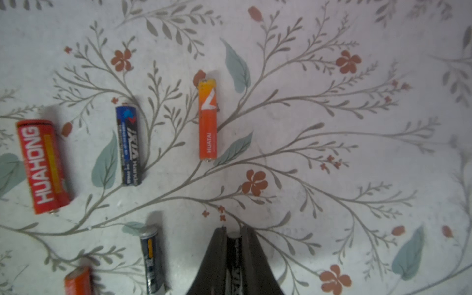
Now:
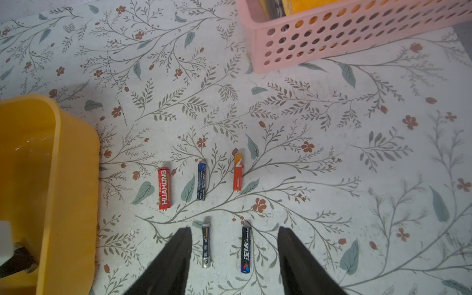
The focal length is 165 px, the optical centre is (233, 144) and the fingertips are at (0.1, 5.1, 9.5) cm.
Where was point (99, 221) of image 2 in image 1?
out of view
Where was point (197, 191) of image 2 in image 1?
[122, 167]
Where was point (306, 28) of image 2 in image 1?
out of view
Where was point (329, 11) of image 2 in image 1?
out of view
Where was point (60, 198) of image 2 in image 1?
out of view
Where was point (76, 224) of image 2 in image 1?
out of view
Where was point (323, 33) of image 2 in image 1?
out of view
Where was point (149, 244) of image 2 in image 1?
[39, 274]
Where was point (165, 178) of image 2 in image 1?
[37, 144]
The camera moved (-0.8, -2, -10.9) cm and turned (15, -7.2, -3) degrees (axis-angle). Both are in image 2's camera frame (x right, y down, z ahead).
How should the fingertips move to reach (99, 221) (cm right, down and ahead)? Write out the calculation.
Match in image 1: out of view, so can't triangulate
Depth by eye ~ 21.4 cm
Right of the camera ~ -17.5 cm
Down from the camera ~ 9.4 cm
From the fingertips = (right, down, depth) - fingertips = (-17.5, 9.4, 21.4) - (0.1, 5.1, 9.5) = (-17.6, 4.3, 11.9) cm
Between the fingers? no
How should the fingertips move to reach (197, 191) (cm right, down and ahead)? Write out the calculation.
Match in image 1: (122, 167)
Lens distortion: small
Without the rotation = (122, 167) rotated by (-15, 7.2, 3) degrees = (142, 205)
Disparity in x = 142 - 197 = -55 px
Pixels from centre = 142 - 233 = -91 px
Depth = (focal length * move right - pixels from centre * move ahead) / disparity = (165 * (-0.8) - (-91) * (-10.9)) / (-55) = (-132 - 991.9) / (-55) = -1123.9 / (-55) = 20.4 cm
Right of the camera ~ -4.5 cm
Down from the camera ~ 5.4 cm
From the fingertips = (right, down, depth) - fingertips = (-4.5, 5.4, 20.4) - (0.1, 5.1, 9.5) = (-4.6, 0.3, 10.9) cm
Between the fingers? no
